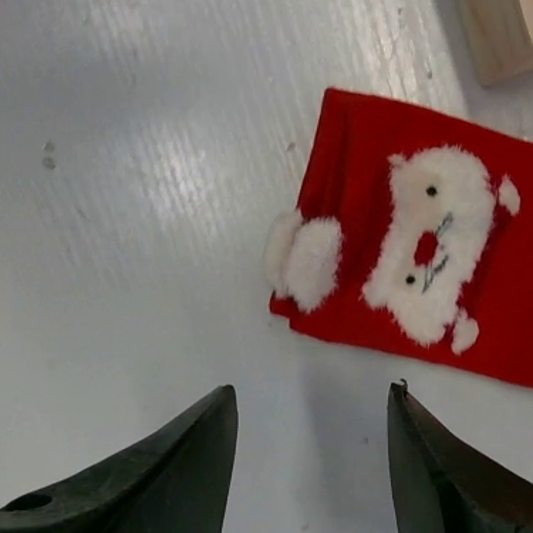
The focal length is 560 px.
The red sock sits 18.2 cm from the camera.
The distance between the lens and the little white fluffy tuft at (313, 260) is 17.3 cm.
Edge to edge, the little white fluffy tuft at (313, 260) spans 1.6 cm.
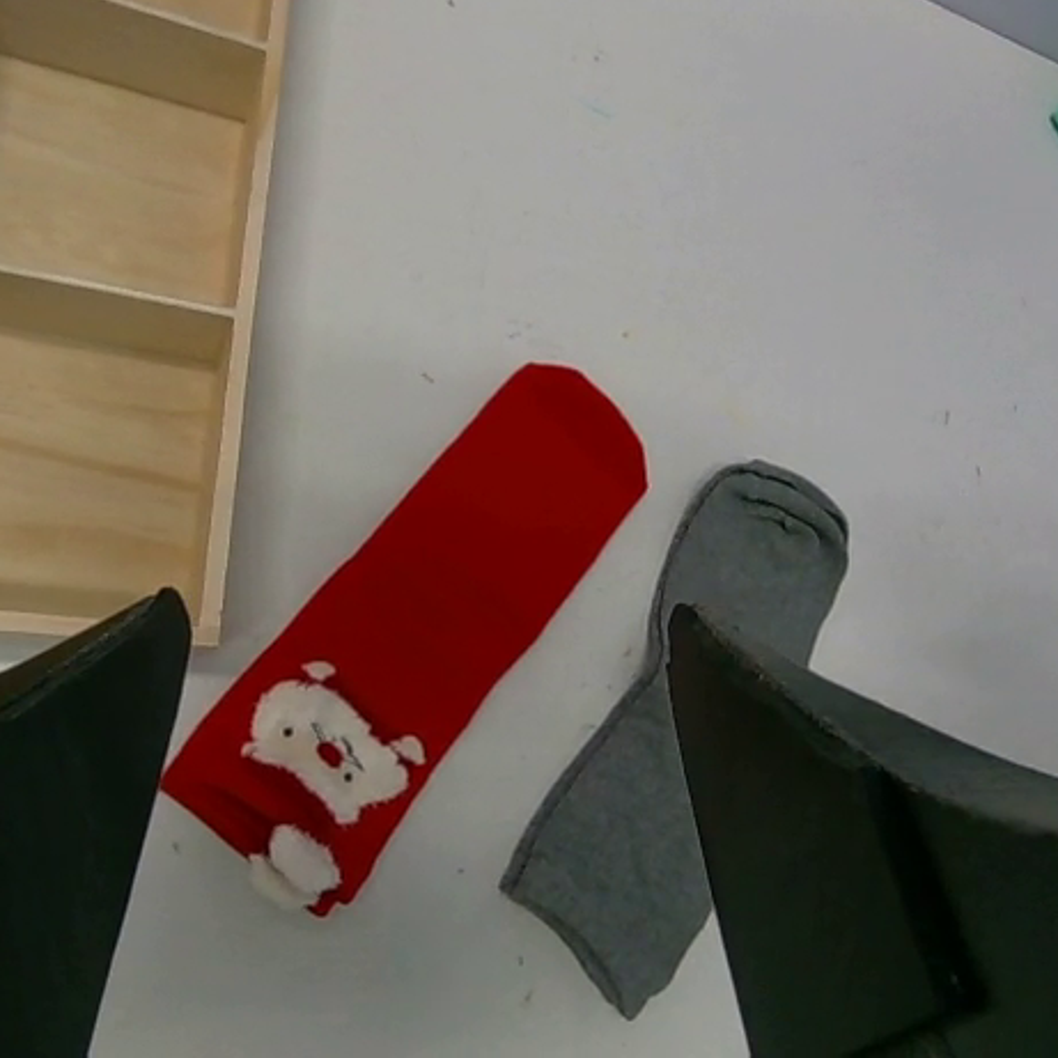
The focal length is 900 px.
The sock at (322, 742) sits 32.6 cm from the camera.
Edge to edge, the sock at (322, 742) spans 7.6 cm.
